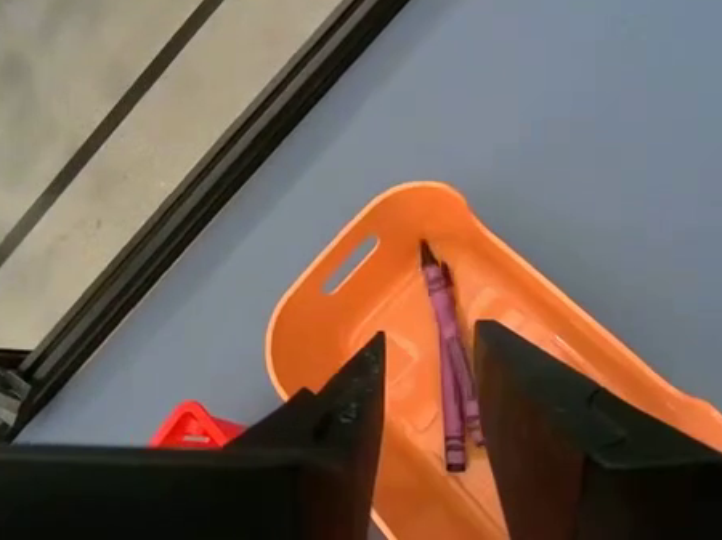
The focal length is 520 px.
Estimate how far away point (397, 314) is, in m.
0.250
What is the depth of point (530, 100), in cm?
25.9
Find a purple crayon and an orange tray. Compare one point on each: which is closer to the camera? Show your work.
Purple crayon: at (440, 292), depth ≈ 24.0 cm
Orange tray: at (434, 505), depth ≈ 21.2 cm
Compare the depths: 21.2 < 24.0
Closer: orange tray
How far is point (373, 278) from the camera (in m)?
0.238
